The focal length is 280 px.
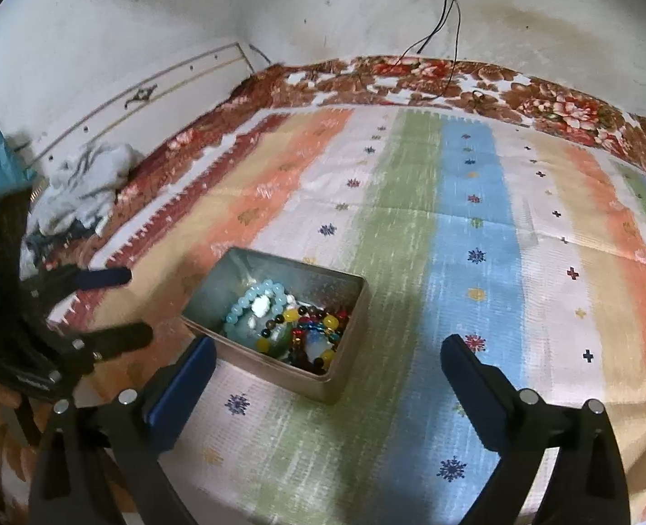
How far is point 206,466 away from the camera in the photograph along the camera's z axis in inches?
7.16

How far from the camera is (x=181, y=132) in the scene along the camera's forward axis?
0.771 m

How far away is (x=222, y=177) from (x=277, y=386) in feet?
1.417

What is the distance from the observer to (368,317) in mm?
271

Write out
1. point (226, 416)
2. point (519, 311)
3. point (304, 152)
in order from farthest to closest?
point (304, 152)
point (519, 311)
point (226, 416)

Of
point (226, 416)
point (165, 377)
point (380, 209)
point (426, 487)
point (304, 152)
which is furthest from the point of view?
point (304, 152)

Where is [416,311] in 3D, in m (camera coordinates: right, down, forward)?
(0.093, 0.049, 0.264)

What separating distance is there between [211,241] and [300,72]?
874mm

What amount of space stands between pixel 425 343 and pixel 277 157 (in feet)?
1.477

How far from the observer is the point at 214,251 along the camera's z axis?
1.203 ft

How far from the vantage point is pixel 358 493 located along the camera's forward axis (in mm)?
157

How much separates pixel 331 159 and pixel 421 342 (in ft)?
1.218

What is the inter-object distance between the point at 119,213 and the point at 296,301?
483 millimetres

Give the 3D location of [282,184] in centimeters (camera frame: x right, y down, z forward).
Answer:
(-6.9, -13.2, 45.7)

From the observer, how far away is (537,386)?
180 mm

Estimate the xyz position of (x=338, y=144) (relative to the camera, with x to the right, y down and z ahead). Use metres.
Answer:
(0.030, -0.236, 0.525)

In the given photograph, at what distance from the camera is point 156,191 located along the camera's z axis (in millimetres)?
530

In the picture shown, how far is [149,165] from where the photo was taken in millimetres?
644

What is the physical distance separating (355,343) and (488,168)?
1.303 ft

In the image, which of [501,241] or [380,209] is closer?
[501,241]

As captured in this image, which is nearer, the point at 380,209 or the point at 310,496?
the point at 310,496

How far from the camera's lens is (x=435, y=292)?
0.899 ft

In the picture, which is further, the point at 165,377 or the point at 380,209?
the point at 380,209
